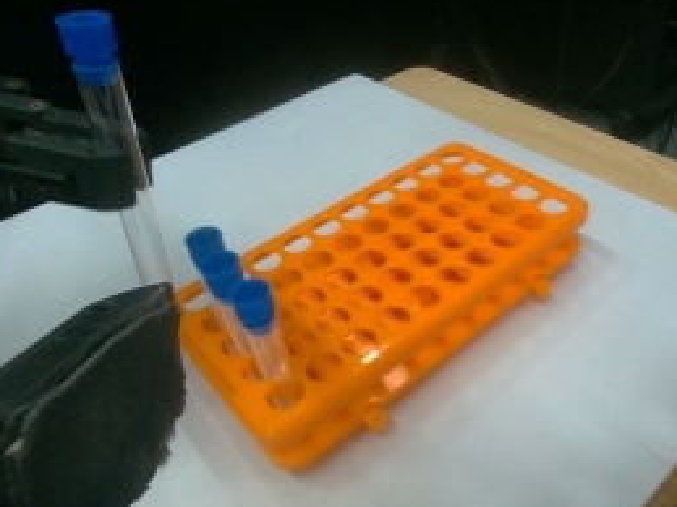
The distance of the orange rack @ (409, 265) from the blue-capped test tube @ (218, 262) is about 12.1 centimetres.
The length of the blue cap @ (90, 45) is about 2.2 centimetres.
The breadth of the blue cap @ (90, 45) is about 1.5 centimetres.
From the lens, the blue-capped test tube @ (218, 262) is about 23.5 centimetres away.
Relative to the camera, the orange rack sits at a depth of 32.5 centimetres.
The range from the camera to the blue cap @ (90, 45) is 17.9 centimetres.
